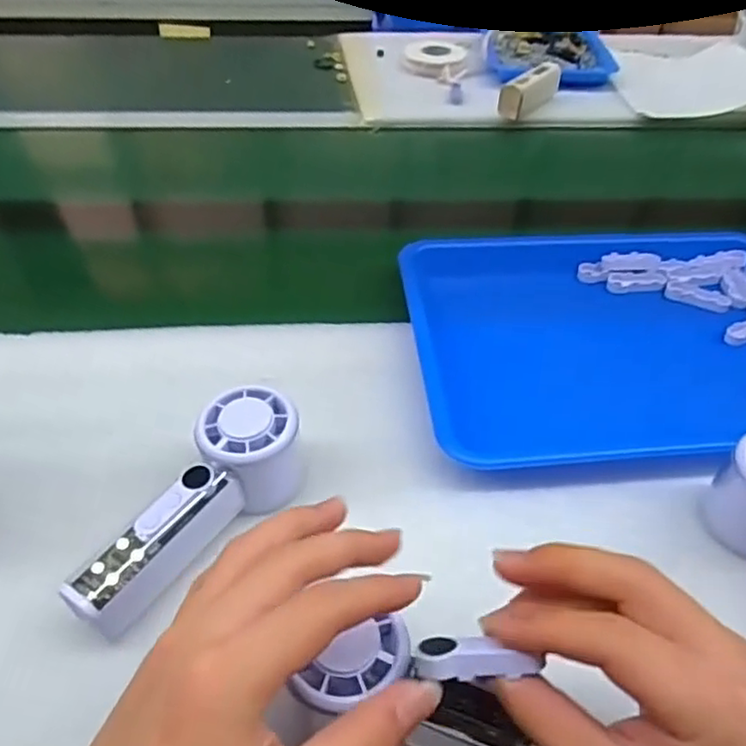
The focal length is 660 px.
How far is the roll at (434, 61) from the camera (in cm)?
96.1
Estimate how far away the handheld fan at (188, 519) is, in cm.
36.3
